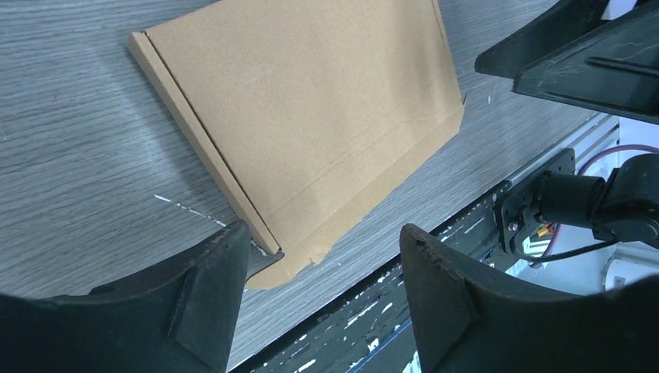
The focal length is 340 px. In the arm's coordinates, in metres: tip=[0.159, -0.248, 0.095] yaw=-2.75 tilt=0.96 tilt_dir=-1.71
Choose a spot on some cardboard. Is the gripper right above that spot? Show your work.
Cardboard: pixel (308, 89)
Going straight down, the gripper lands at: (272, 214)
Gap right in the picture ≈ 0.022 m
Gap up in the picture ≈ 0.071 m
Picture right, in the arm's axes = (cos(yaw), sin(yaw)) = (cos(-2.75), sin(-2.75)) = (-0.924, -0.382)
Picture up, in the arm's axes = (-sin(yaw), cos(yaw)) = (0.382, -0.924)
Move = gap right × picture right + gap up × picture up = 0.022 × (-0.924, -0.382) + 0.071 × (0.382, -0.924) = (0.007, -0.074) m
Target = tip + move = (0.159, -0.248) + (0.007, -0.074) = (0.166, -0.322) m
Length of the move = √(0.007² + (-0.074)²) = 0.074 m
Lined up (within 0.02 m)? 0.074 ≥ 0.02, so no
